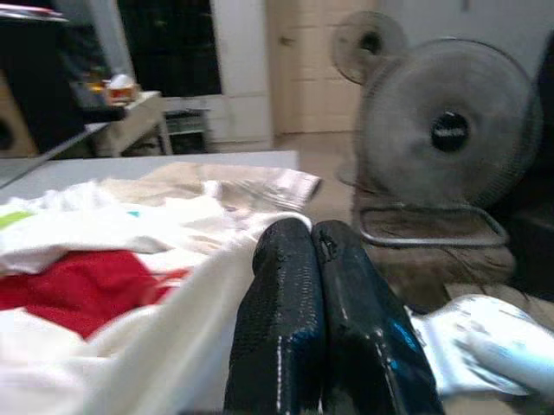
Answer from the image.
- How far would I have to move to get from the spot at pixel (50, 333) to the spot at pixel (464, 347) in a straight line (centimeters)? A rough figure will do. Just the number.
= 37
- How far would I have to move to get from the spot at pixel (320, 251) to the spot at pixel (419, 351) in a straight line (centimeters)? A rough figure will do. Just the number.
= 3
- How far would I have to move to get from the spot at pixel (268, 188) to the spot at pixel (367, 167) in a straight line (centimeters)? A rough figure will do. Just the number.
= 39
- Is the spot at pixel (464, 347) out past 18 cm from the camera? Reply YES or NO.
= YES
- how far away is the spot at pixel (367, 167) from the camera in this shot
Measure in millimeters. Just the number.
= 958
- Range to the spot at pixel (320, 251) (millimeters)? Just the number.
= 78
